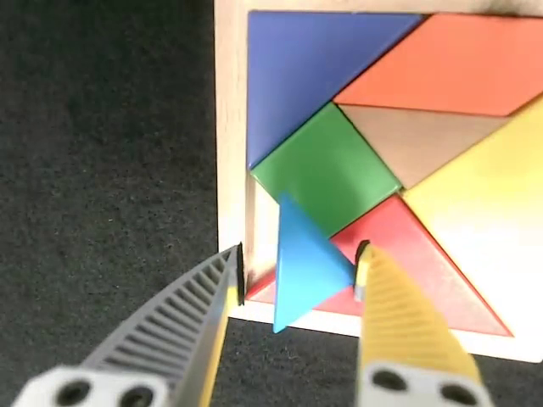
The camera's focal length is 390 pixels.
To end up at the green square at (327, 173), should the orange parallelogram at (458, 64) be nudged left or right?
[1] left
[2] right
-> 1
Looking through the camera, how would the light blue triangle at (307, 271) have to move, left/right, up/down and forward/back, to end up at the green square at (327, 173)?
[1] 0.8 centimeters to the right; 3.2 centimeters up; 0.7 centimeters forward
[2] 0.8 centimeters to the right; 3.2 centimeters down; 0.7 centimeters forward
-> 1
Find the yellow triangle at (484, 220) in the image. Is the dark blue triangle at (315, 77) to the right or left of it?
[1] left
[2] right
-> 1
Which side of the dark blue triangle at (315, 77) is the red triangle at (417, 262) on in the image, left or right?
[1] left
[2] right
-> 2
